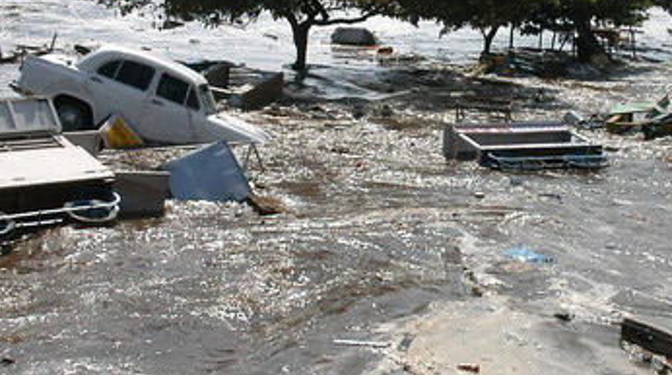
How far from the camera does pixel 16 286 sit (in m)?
9.78

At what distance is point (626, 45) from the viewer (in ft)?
171

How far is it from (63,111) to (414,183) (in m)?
5.90

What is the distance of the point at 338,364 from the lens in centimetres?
799

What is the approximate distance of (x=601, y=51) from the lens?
40.3 metres

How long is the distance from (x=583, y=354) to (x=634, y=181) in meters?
8.53

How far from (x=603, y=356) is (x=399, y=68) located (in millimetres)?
26873

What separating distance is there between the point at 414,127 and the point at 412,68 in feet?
45.5

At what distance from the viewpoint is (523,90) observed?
2907 cm

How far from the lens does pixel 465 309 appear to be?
933cm

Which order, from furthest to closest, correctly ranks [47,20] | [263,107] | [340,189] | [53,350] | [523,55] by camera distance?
[47,20] → [523,55] → [263,107] → [340,189] → [53,350]

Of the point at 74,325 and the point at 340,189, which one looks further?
the point at 340,189

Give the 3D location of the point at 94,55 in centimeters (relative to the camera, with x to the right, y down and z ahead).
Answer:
(-390, -217, 1695)

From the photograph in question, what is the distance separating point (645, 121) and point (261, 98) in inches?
333

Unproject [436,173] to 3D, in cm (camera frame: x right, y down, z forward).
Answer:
(159, -21, 1602)

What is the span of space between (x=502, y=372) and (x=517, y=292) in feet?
7.26

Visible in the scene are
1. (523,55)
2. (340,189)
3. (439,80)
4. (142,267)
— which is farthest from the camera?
(523,55)

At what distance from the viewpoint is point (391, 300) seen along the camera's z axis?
9641 mm

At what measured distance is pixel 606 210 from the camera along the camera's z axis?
45.8ft

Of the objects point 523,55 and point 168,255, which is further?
point 523,55

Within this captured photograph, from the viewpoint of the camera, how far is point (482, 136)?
17.4 m

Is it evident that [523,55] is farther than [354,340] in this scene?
Yes

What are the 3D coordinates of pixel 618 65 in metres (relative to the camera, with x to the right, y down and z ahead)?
(11.50, -4.96, 40.12)
